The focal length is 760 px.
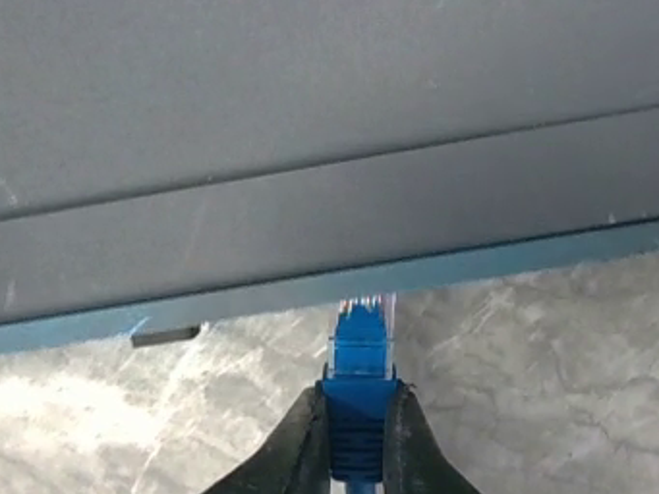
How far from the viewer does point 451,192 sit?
4.28 inches

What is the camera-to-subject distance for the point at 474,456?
0.161m

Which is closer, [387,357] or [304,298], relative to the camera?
[304,298]

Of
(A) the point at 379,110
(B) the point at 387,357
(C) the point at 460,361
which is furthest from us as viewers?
(C) the point at 460,361

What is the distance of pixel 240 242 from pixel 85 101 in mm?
29

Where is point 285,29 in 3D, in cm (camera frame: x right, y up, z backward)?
(-0.6, 2.9, -10.7)

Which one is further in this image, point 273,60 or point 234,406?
point 234,406

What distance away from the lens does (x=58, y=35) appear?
11.0cm

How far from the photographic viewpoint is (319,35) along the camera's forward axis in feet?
0.350

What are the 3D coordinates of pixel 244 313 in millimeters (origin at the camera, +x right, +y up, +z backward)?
(-13, -10, -115)

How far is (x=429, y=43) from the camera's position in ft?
0.346

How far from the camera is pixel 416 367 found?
0.522 ft

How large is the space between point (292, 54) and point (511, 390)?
88 mm

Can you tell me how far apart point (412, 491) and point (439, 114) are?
0.168 ft

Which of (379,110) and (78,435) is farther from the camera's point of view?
(78,435)

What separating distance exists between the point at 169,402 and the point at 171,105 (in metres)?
0.078

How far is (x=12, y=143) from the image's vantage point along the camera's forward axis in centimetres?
11.3

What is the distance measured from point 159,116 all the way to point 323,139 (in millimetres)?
23

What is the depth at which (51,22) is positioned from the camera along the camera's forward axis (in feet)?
0.360

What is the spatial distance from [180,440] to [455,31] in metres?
0.108

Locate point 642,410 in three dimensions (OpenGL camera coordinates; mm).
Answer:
(67, -35, -156)

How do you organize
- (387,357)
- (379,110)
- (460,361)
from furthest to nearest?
1. (460,361)
2. (387,357)
3. (379,110)

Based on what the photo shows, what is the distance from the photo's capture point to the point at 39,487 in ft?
0.566
